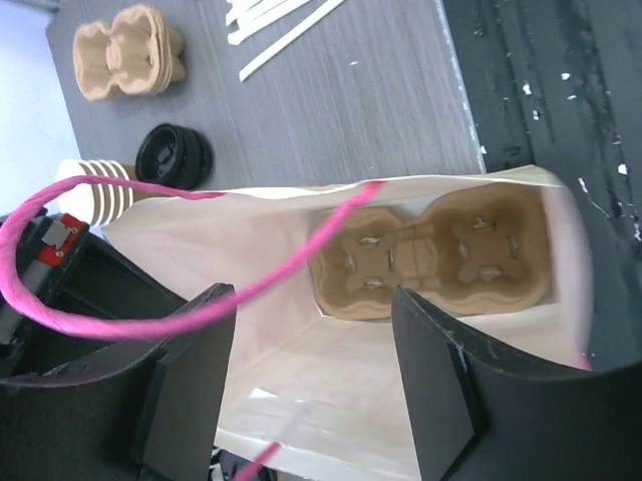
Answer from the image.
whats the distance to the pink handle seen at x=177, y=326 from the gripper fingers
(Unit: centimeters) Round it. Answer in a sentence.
The gap from the gripper tips to the pink handle seen at x=177, y=326 is around 6 centimetres.

